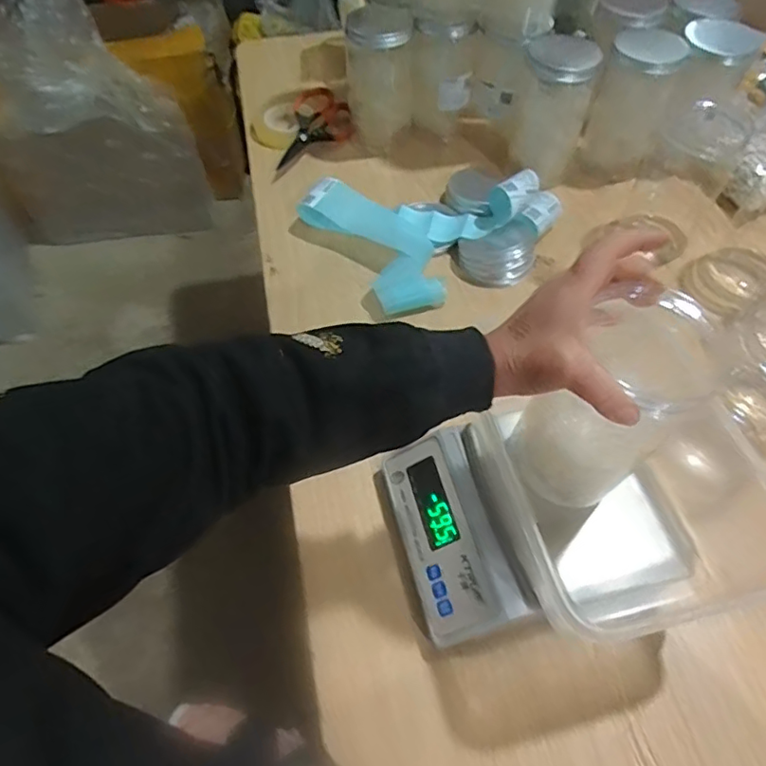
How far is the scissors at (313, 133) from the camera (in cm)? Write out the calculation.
Edge pixels: (273, 176), (353, 132)
True span across the line of sight ≈ 14.9 cm
Apparent span = √((353 - 273)² + (176 - 132)²) = 91 px
Focal length ≈ 570 px
Depth = focal length · true span / apparent span = 570 · 14.9 / 91 = 93.3 cm
